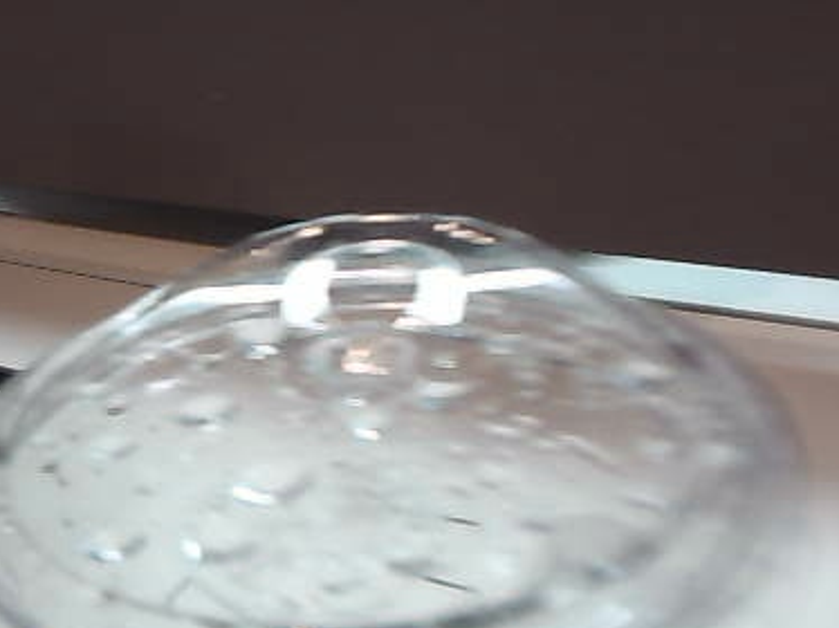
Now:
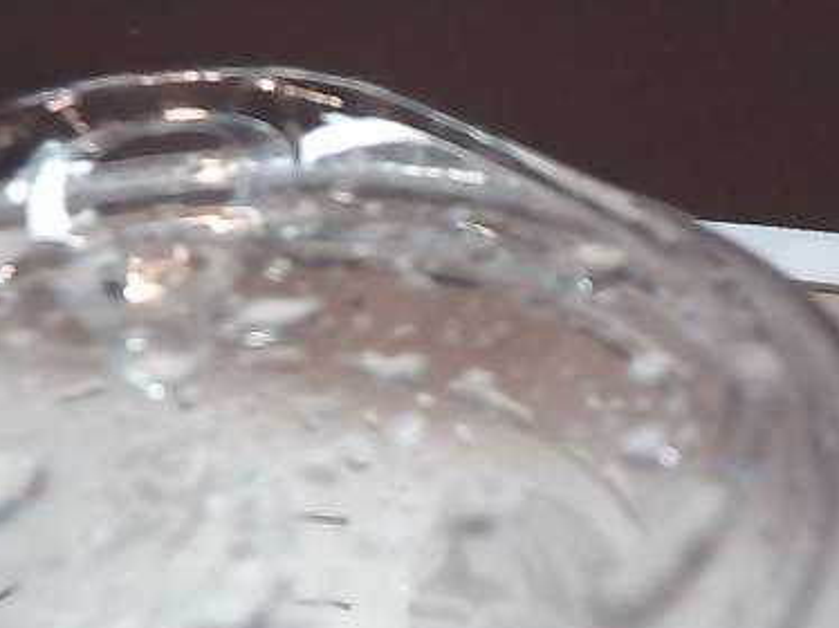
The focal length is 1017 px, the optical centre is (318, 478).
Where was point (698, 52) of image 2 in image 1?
[701, 126]
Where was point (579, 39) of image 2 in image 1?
[601, 112]
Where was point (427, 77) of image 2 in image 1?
[471, 140]
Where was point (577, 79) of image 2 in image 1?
[599, 145]
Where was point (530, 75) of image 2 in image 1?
[559, 141]
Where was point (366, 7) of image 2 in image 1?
[420, 82]
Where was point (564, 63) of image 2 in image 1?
[588, 132]
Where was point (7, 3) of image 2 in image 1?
[108, 68]
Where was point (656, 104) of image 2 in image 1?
[665, 167]
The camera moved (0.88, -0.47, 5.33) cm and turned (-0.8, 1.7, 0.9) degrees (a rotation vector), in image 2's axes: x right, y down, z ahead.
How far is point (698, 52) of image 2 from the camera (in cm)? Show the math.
Same point in image 1: (701, 126)
Lens distortion: small
Corrected for the turn = (701, 126) rotated by (0.8, -1.7, -0.9) degrees = (663, 108)
Parallax in y = 108 - 52 = 56 px
Pixels from centre = 108 - 478 = -370 px
Depth = (focal length * move down - pixels from centre * move ahead) / parallax = (1017 * (-0.47) - (-370) * 5.33) / 56 = (-477.99 - (-1972.1)) / 56 = 1494.11 / 56 = 26.7 cm
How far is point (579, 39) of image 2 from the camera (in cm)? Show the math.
Same point in image 1: (601, 112)
Lens distortion: small
Corrected for the turn = (601, 112) rotated by (0.8, -1.7, -0.9) degrees = (564, 95)
Parallax in y = 95 - 39 = 56 px
Pixels from centre = 95 - 478 = -383 px
Depth = (focal length * move down - pixels from centre * move ahead) / parallax = (1017 * (-0.47) - (-383) * 5.33) / 56 = (-477.99 - (-2041.39)) / 56 = 1563.4 / 56 = 27.9 cm
